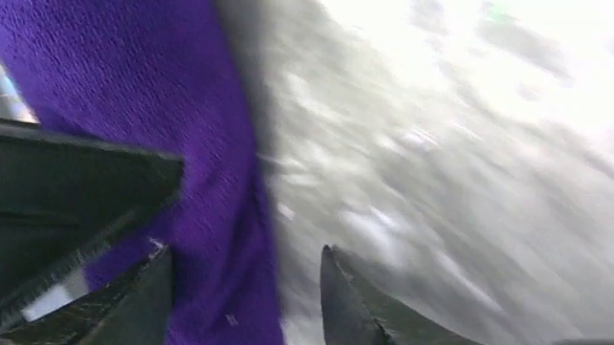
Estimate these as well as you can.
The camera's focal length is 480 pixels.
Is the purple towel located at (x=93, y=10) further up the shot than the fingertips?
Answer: yes
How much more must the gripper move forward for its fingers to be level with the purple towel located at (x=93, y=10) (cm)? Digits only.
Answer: 2.7
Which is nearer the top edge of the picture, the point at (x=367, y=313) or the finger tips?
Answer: the finger tips
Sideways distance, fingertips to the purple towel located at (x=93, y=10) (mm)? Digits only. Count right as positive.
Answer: -36
